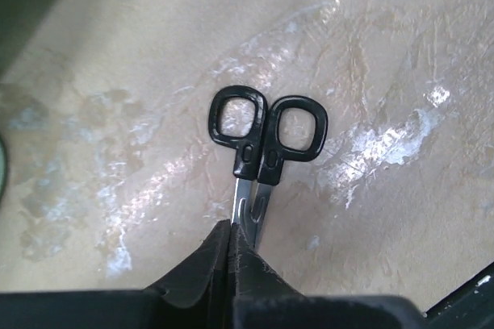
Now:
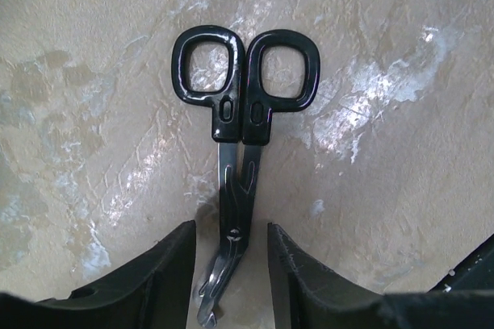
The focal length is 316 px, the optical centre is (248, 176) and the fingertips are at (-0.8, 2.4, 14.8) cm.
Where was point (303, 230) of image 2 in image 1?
[299, 260]
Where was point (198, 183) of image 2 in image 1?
[217, 209]
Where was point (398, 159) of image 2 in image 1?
[385, 210]
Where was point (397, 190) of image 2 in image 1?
[382, 236]
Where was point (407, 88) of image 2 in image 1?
[396, 153]
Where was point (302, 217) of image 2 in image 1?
[299, 249]
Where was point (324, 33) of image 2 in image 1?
[333, 102]
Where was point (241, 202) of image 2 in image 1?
[250, 230]
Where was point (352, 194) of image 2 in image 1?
[343, 235]
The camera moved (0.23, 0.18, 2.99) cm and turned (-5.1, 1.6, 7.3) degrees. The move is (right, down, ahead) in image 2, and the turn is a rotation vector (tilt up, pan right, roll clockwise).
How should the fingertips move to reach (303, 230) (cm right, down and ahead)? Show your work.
Match in image 1: (299, 260)
Lens distortion: small
Corrected for the turn = (299, 260) rotated by (5.1, -1.6, -7.3) degrees = (297, 224)
Parallax in x = 297 - 303 = -6 px, too small to triangulate
Depth by eye ≈ 15.1 cm
Right of the camera = (x - centre x) × depth / focal length = (303 - 248) × 15.1 / 316 = 2.6 cm
Down from the camera = (y - centre y) × depth / focal length = (230 - 176) × 15.1 / 316 = 2.6 cm
From the fingertips = (right, down, depth) - fingertips = (2.6, 2.6, 15.1) - (-0.8, 2.4, 14.8) = (3.4, 0.2, 0.3) cm
Is that point where the fingertips would close? maybe
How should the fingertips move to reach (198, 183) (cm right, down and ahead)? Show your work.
Match in image 1: (217, 209)
Lens distortion: small
Corrected for the turn = (217, 209) rotated by (5.1, -1.6, -7.3) degrees = (211, 185)
Parallax in x = 211 - 198 = 13 px
Pixels from centre = 211 - 248 = -37 px
Depth = (focal length × move right - pixels from centre × move ahead) / parallax = (316 × 0.23 - (-37) × 2.99) / 13 = (72.68 - (-110.63)) / 13 = 183.31 / 13 = 14.1 cm
Right of the camera = (x - centre x) × depth / focal length = (198 - 248) × 14.1 / 316 = -2.2 cm
Down from the camera = (y - centre y) × depth / focal length = (183 - 176) × 14.1 / 316 = 0.3 cm
From the fingertips = (right, down, depth) - fingertips = (-2.2, 0.3, 14.1) - (-0.8, 2.4, 14.8) = (-1.4, -2.1, -0.7) cm
Is that point where the fingertips would close? no
